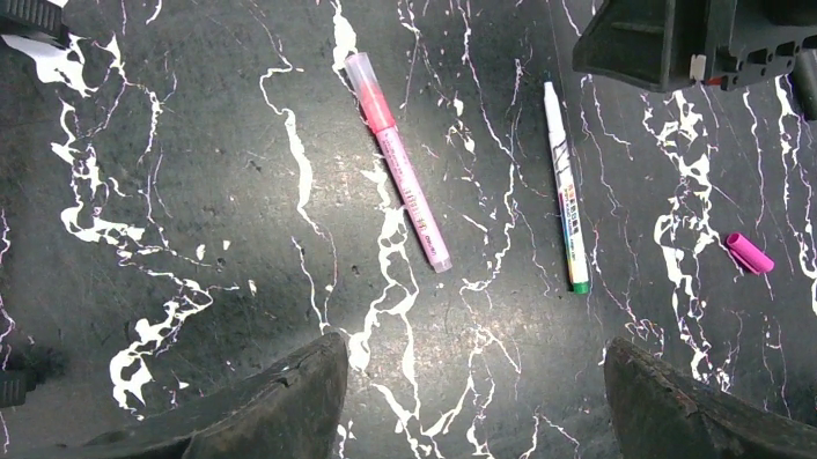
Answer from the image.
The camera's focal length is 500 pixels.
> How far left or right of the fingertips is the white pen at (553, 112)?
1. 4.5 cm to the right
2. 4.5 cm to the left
1
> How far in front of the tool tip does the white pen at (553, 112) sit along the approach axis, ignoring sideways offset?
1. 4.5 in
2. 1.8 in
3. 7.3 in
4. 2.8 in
3
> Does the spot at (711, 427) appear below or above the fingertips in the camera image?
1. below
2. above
1
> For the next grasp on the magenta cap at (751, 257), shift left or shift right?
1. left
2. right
2
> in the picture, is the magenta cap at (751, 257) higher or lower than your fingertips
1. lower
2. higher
2
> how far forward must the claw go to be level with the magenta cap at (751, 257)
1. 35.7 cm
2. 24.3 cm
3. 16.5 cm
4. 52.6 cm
3
